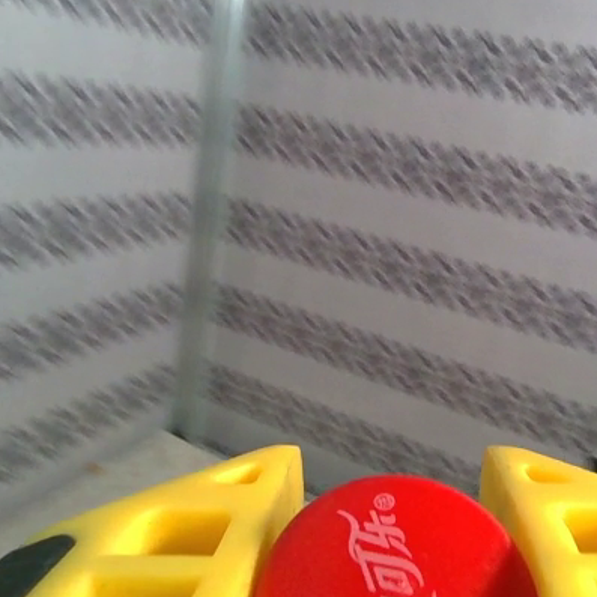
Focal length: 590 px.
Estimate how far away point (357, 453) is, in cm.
85.4
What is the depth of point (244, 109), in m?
0.827
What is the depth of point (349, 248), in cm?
80.3
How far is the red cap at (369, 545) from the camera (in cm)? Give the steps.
Real size ≈ 2.5 cm
Opposite edges: (274, 545), (513, 545)
Size in the image = 513 - 274 = 239 px
Distance = focal length * real size / size in the image = 590 * 2.5 / 239 = 6.2 cm
